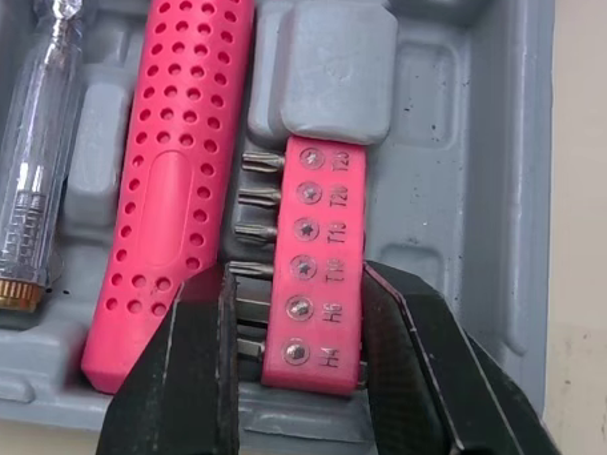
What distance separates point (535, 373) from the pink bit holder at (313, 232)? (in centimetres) Just about 4.7 cm.
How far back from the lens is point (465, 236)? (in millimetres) I'd say 115 mm.
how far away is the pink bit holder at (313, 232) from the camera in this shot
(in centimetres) Estimated at 9.7 cm.
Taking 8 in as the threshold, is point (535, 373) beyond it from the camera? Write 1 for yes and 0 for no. 0
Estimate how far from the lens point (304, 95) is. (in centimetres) It's roughly 10.1 cm from the lens.
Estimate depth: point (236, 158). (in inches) Close to 4.3 in.
